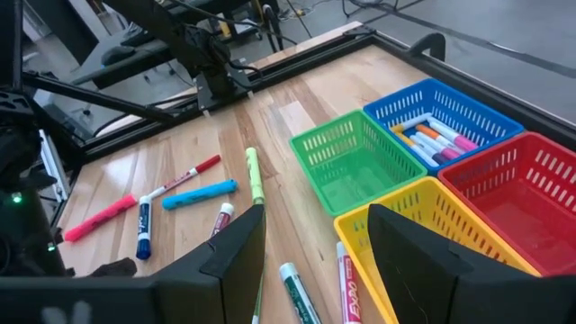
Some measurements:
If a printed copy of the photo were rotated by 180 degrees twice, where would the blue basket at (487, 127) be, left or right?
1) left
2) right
2
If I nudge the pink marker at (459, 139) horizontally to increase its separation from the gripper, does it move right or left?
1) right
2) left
1
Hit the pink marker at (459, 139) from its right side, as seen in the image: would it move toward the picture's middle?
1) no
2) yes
2
